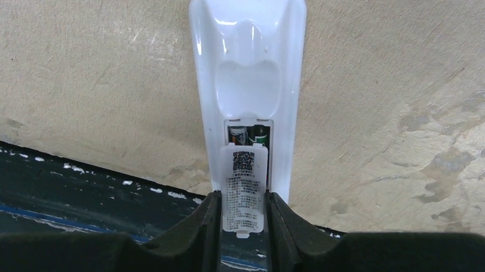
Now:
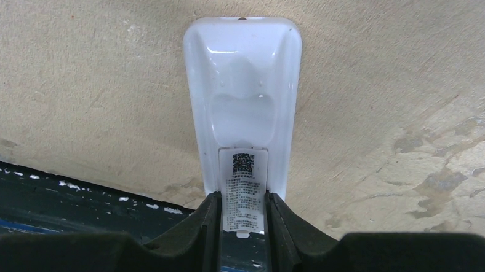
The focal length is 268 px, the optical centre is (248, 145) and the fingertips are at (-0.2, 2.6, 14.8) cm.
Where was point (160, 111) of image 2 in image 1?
[166, 87]
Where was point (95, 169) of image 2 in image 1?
[100, 150]
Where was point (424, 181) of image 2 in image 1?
[431, 162]
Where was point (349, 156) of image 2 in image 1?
[354, 135]
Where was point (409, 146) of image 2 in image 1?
[415, 124]
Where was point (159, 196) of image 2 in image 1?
[163, 179]
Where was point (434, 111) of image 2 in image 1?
[441, 85]
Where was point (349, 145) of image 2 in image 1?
[354, 122]
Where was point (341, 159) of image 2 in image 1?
[347, 138]
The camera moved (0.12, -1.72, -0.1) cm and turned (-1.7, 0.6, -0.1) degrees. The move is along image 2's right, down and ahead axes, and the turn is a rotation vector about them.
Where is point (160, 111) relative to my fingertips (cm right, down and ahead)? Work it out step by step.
In image 1: (166, 87)
Lens distortion: small
Without the rotation = (166, 87) rotated by (1.7, -0.6, 0.1) degrees = (162, 78)
Parallax in y = 78 - 111 = -33 px
Pixels from centre = 78 - 145 = -67 px
Depth = (focal length * move down - pixels from centre * move ahead) / parallax = (268 * (-1.72) - (-67) * (-0.1)) / (-33) = (-460.96 - 6.7) / (-33) = -467.66 / (-33) = 14.2 cm
Right of the camera = (x - centre x) * depth / focal length = (160 - 248) * 14.2 / 268 = -4.7 cm
Down from the camera = (y - centre y) * depth / focal length = (111 - 145) * 14.2 / 268 = -1.8 cm
Offset = (right, down, depth) - fingertips = (-4.7, -1.8, 14.2) - (-0.2, 2.6, 14.8) = (-4.5, -4.4, -0.6) cm
Would closing now pinch that exact spot? no
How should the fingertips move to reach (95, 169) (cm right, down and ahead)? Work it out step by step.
In image 1: (100, 150)
Lens distortion: small
Without the rotation = (100, 150) rotated by (1.7, -0.6, 0.1) degrees = (96, 142)
Parallax in y = 142 - 169 = -27 px
Pixels from centre = 142 - 145 = -3 px
Depth = (focal length * move down - pixels from centre * move ahead) / parallax = (268 * (-1.72) - (-3) * (-0.1)) / (-27) = (-460.96 - 0.3) / (-27) = -461.26 / (-27) = 17.1 cm
Right of the camera = (x - centre x) * depth / focal length = (95 - 248) * 17.1 / 268 = -9.8 cm
Down from the camera = (y - centre y) * depth / focal length = (169 - 145) * 17.1 / 268 = 1.5 cm
Offset = (right, down, depth) - fingertips = (-9.8, 1.5, 17.1) - (-0.2, 2.6, 14.8) = (-9.6, -1.1, 2.3) cm
Would closing now pinch that exact spot? no
